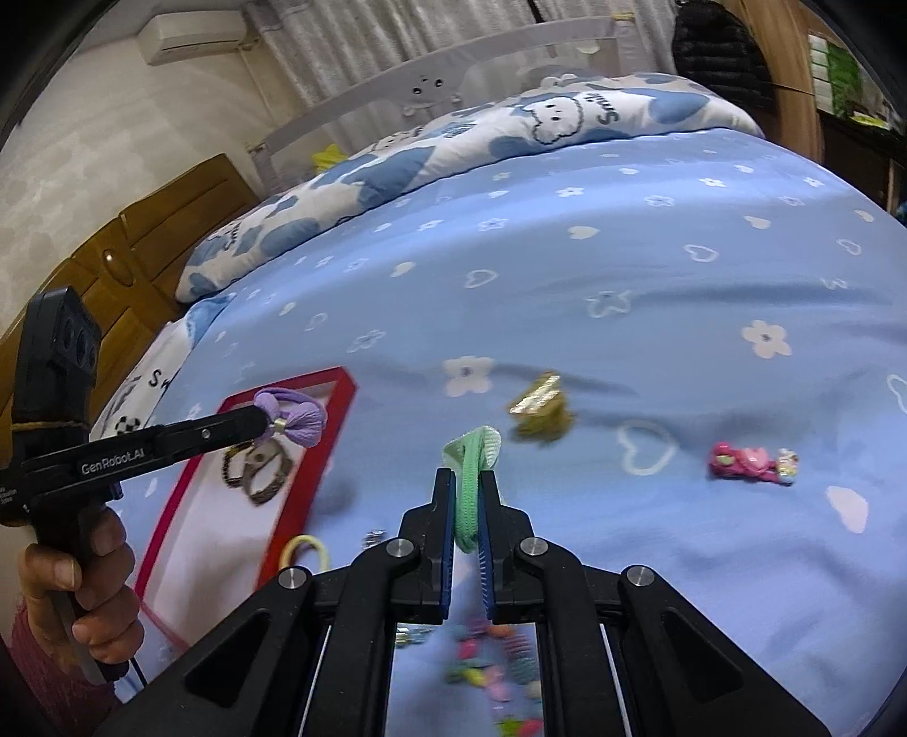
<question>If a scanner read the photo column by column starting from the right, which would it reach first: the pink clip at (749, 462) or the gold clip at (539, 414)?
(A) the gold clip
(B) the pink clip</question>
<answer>B</answer>
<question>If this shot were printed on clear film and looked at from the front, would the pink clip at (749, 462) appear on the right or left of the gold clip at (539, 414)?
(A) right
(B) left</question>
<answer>A</answer>
